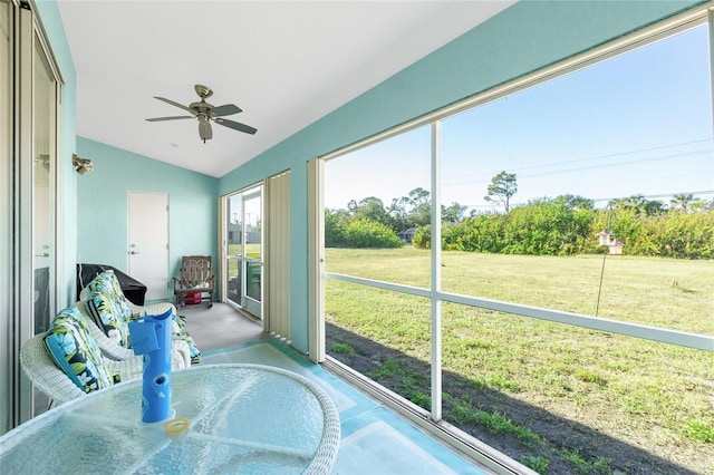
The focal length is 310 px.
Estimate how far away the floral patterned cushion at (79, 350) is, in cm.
124.8
